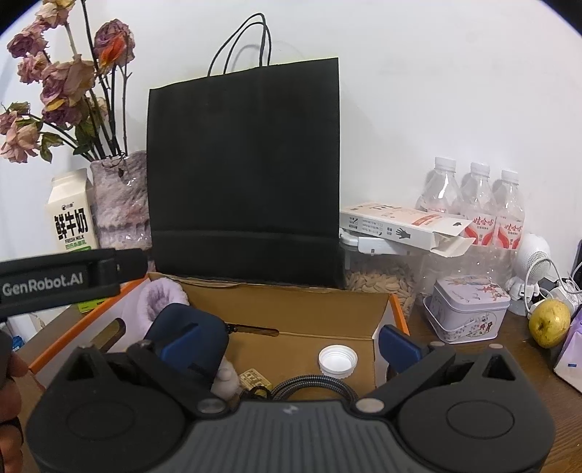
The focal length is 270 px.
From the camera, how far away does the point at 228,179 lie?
300 millimetres

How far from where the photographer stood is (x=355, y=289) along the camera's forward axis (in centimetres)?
33.5

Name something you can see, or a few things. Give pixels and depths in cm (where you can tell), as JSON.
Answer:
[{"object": "white opened carton", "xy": [404, 226], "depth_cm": 26.9}, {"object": "yellow-green pear", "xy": [549, 322]}, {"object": "braided cable", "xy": [309, 388]}, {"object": "printed tin", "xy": [469, 309], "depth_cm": 28.0}, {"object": "black paper bag", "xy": [244, 175], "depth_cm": 29.4}, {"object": "small printed card", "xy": [256, 378], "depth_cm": 25.4}]

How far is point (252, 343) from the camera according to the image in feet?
1.06

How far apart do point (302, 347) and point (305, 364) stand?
0.03 metres

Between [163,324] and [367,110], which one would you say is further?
[367,110]

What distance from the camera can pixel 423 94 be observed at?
12.16 inches

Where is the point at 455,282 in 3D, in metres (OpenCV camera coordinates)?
(0.228, 0.027, 0.327)

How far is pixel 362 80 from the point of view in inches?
12.60

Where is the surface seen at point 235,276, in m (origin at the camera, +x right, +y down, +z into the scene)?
(-0.072, 0.017, 0.343)

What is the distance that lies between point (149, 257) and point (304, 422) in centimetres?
40.2

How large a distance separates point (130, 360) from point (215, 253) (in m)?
0.27

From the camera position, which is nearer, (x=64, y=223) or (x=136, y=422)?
(x=136, y=422)

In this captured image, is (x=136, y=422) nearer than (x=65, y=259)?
Yes

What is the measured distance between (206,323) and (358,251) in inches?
7.46

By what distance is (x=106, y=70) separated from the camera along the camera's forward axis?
203 millimetres

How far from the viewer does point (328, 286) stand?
322 mm

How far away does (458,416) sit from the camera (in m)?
0.04
